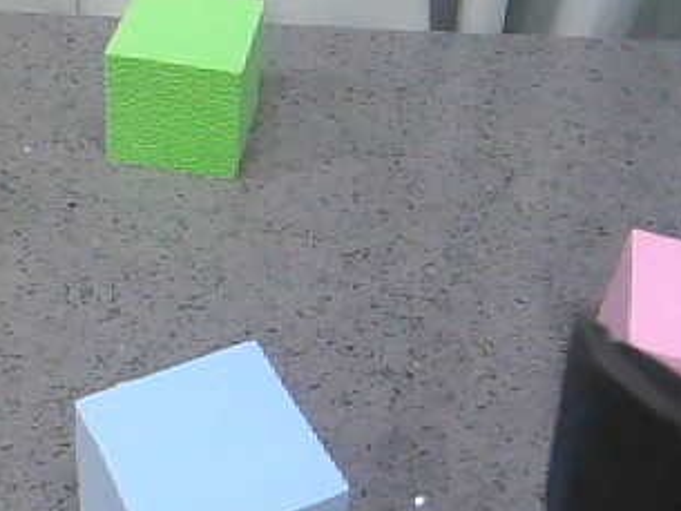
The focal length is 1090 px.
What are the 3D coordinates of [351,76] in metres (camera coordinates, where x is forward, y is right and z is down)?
(0.566, 0.006, -0.093)

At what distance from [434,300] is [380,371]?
0.046 m

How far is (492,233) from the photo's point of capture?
0.489m

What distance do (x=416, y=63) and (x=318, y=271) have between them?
173 millimetres

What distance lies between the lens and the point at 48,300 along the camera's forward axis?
428mm

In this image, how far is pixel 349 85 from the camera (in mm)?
561

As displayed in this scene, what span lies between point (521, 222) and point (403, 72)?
0.122 m

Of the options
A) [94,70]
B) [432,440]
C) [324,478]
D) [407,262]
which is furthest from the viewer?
[94,70]

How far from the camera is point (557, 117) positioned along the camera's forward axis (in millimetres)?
558

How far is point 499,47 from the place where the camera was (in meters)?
0.603

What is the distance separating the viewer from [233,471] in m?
0.308

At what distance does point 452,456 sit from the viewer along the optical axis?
1.308ft

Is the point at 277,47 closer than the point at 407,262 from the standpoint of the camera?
No

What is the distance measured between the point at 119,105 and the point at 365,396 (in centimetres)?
16.8

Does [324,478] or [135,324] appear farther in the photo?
[135,324]

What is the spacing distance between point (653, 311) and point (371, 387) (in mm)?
104

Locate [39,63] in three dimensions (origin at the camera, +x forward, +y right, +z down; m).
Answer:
(0.546, -0.154, -0.098)

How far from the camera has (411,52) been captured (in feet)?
1.935

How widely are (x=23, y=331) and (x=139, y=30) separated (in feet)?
0.468

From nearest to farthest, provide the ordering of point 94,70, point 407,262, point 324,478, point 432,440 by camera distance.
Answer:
point 324,478, point 432,440, point 407,262, point 94,70

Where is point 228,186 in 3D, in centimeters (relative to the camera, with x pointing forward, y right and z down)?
(49.1, -5.0, -3.1)

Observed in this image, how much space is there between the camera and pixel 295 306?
44.1cm

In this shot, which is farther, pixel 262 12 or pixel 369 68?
pixel 369 68
